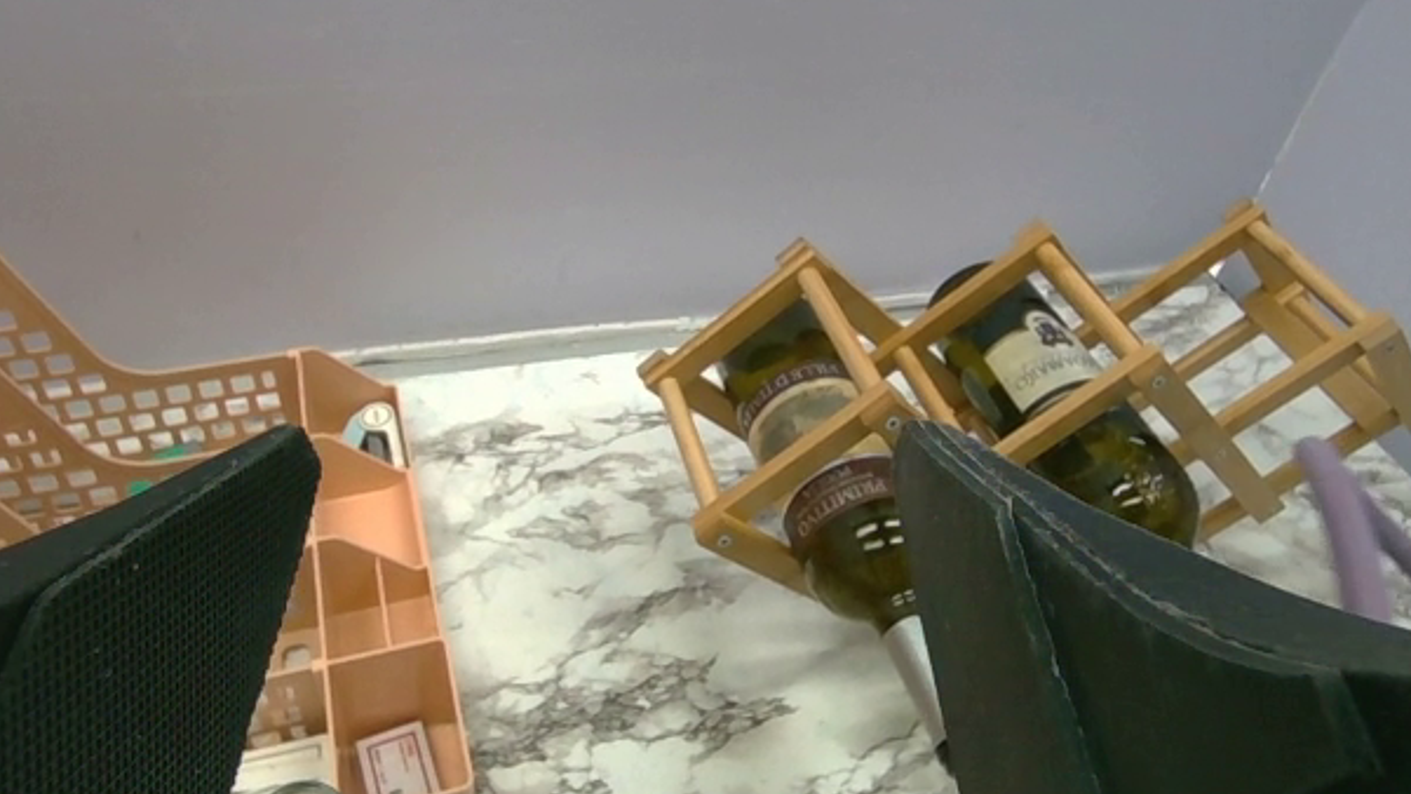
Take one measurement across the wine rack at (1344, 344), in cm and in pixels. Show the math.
Actual size ~ 40.2 cm
Edge pixels: (673, 431), (1401, 335)
Size in the image = sqrt((1401 - 673)**2 + (431 - 335)**2) = 734 px
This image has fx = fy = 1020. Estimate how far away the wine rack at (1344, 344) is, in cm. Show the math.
Distance from the camera = focal length * actual size / size in the image = 1020 * 40.2 / 734 = 55.9 cm
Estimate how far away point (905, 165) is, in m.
0.84
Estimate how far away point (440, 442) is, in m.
0.76
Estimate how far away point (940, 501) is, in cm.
13.0
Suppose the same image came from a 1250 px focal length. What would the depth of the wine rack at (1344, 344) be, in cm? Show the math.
Distance from the camera = focal length * actual size / size in the image = 1250 * 40.2 / 734 = 68.5 cm
